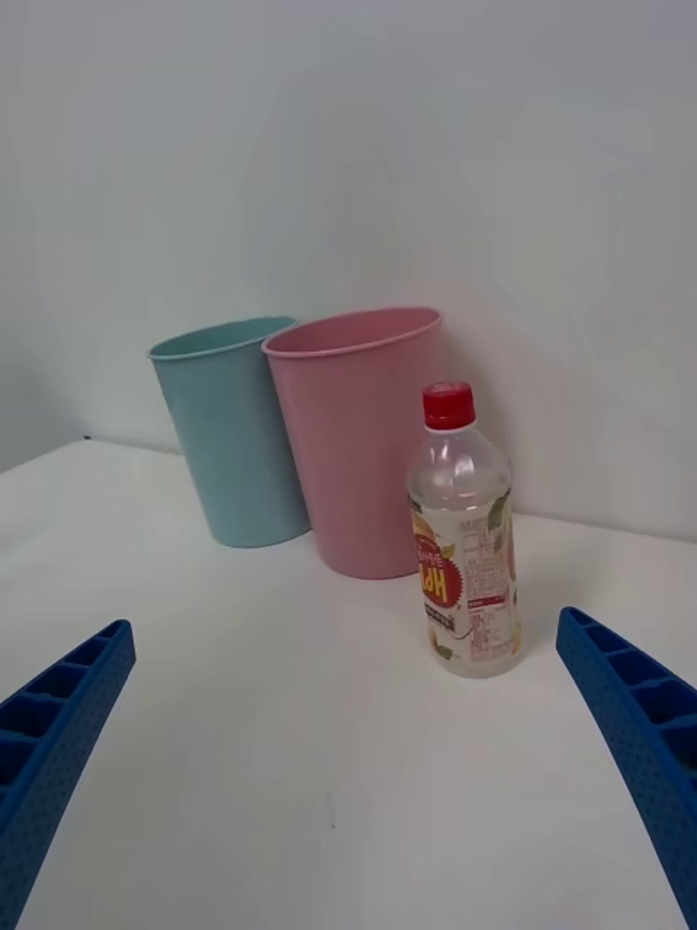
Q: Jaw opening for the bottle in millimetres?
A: The estimated width of the bottle is 64 mm.
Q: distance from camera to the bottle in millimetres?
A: From where the picture was taken, the bottle is about 360 mm away.
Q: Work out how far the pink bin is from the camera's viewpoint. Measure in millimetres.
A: Seen from the camera, the pink bin lies at a depth of 474 mm.
